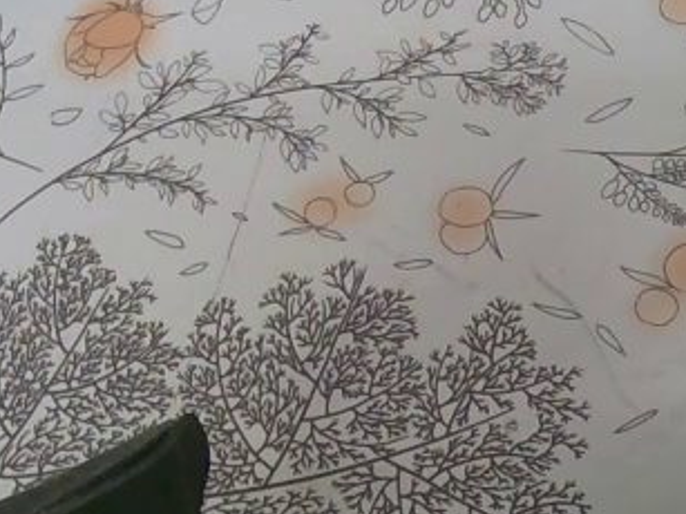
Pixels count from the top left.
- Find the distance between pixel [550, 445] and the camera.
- 6.4 in
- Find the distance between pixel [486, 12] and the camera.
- 7.7 in
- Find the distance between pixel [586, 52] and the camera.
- 7.4 in
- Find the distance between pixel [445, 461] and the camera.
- 6.5 in
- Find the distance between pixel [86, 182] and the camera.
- 8.0 in
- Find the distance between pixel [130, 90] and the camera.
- 8.2 in
